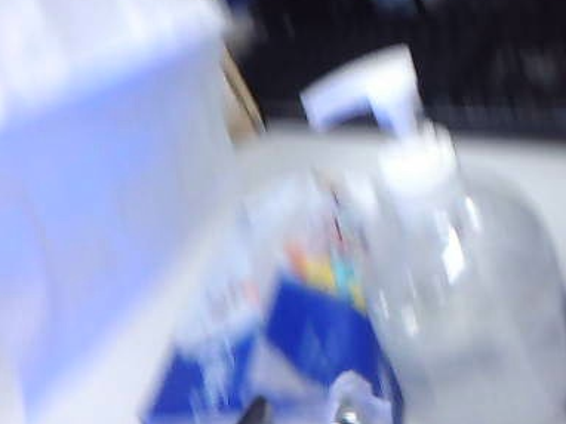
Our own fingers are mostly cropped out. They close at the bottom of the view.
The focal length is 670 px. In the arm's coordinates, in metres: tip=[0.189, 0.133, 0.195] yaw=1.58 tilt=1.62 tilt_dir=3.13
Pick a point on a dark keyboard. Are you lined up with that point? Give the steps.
Dark keyboard: at (563, 58)
Where the gripper would land if lowered straight down: below the picture
Error right in the picture ≈ 0.102 m
Error up in the picture ≈ 0.357 m
Picture right, in the arm's axes = (cos(yaw), sin(yaw)) = (cos(1.58), sin(1.58)) = (-0.009, 1.000)
Picture up, in the arm's axes = (-sin(yaw), cos(yaw)) = (-1.000, -0.009)
Move = error right × picture right + error up × picture up = 0.102 × (-0.009, 1.000) + 0.357 × (-1.000, -0.009) = (-0.358, 0.099) m
New position = tip + move = (0.189, 0.133) + (-0.358, 0.099) = (-0.169, 0.232) m
Length of the move = √((-0.358)² + 0.099²) = 0.371 m
Lined up (within 0.02 m)? 0.371 ≥ 0.02, so no
